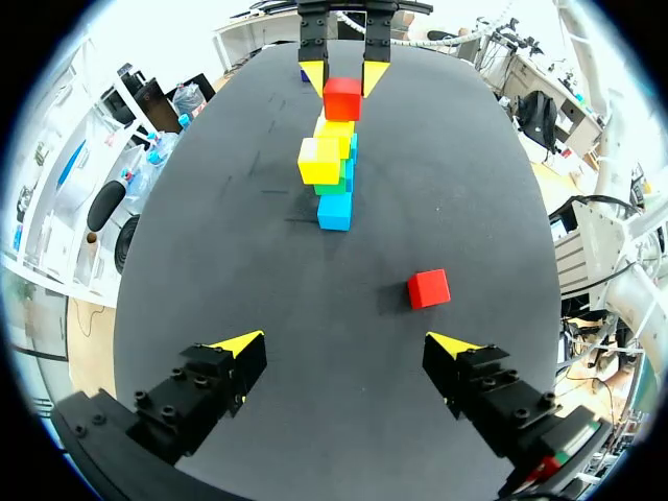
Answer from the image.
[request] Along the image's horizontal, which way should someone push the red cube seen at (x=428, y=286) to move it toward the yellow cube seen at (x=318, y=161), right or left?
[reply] left
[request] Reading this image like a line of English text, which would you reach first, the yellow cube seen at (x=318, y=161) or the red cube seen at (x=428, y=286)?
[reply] the yellow cube
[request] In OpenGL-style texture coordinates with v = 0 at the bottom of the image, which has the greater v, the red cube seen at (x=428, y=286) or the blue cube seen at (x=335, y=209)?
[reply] the blue cube
